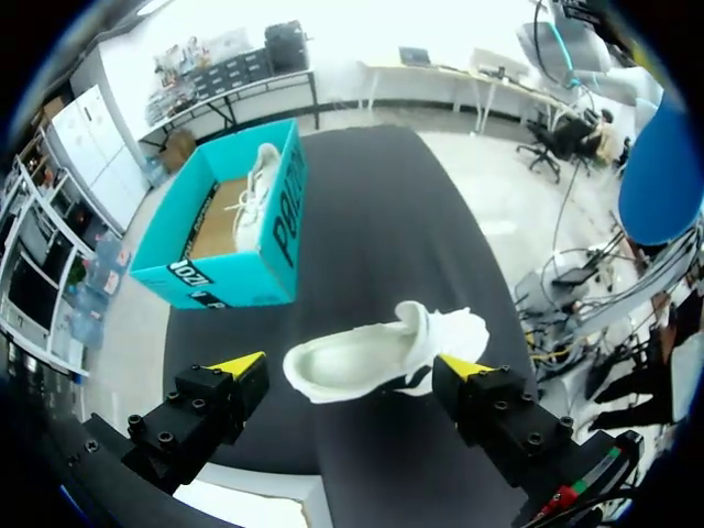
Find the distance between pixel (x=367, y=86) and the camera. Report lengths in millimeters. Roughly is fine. About 2229 millimeters
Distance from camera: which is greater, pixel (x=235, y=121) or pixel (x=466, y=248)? Pixel (x=235, y=121)
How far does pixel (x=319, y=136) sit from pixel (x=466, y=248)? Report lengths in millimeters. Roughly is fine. About 590 millimeters
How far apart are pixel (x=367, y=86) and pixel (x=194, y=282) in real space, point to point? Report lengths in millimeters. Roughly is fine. About 3051 millimeters
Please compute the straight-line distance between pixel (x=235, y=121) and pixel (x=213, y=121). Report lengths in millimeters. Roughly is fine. About 332 millimeters
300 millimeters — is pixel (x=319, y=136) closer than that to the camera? No
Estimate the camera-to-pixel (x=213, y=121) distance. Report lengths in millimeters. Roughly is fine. About 2225 millimeters
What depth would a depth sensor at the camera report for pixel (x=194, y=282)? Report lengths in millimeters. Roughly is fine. About 298 millimeters
